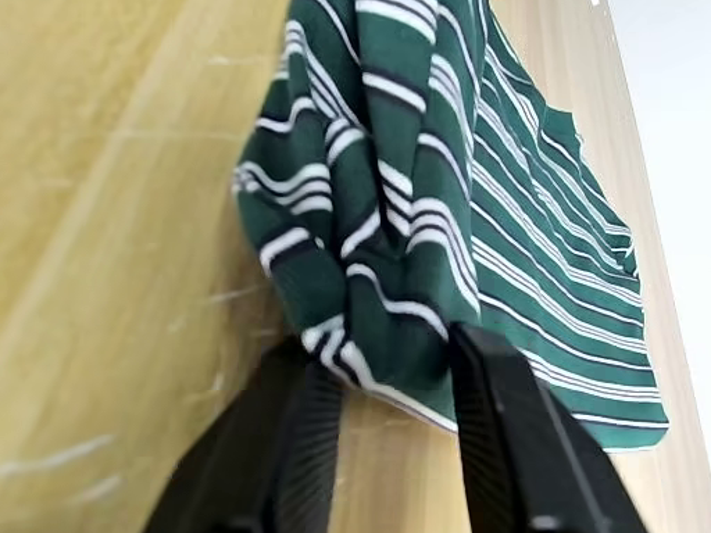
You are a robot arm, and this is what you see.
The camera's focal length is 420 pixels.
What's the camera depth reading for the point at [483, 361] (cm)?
7.1

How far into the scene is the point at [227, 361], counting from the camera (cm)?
8.9

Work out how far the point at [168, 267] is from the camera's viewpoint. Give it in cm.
9.1

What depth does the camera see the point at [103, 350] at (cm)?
8.4

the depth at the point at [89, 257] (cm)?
9.0

